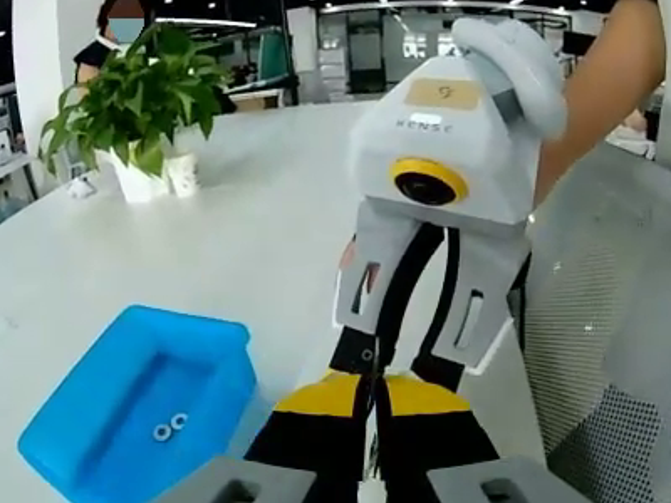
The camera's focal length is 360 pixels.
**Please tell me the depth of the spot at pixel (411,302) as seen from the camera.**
32.0 cm

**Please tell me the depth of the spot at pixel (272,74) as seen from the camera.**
163.2 cm

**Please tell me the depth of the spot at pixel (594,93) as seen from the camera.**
16.1 cm

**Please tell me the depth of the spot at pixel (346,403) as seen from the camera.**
9.9 cm

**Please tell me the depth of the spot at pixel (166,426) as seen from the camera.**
21.2 cm

